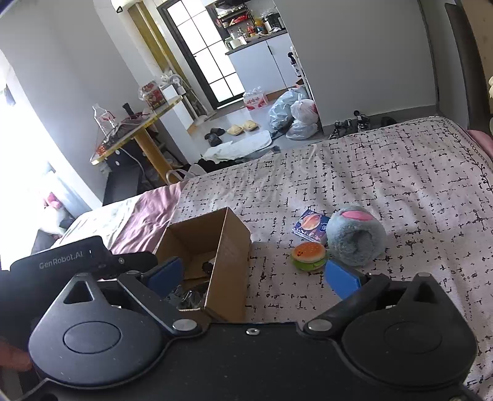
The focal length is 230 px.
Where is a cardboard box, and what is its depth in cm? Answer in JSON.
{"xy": [223, 245], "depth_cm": 33.5}
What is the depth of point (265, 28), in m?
2.160
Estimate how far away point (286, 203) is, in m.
0.502
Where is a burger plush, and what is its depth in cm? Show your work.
Location: (308, 255)
Endpoints: (308, 241), (308, 271)
Span in pixels = 271 - 241 = 30 px
True span ≈ 4.7 cm
Distance = focal length · true span / span in pixels = 230 · 4.7 / 30 = 36.0 cm
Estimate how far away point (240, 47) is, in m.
2.133
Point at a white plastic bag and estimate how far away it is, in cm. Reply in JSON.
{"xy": [303, 110], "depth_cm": 144.0}
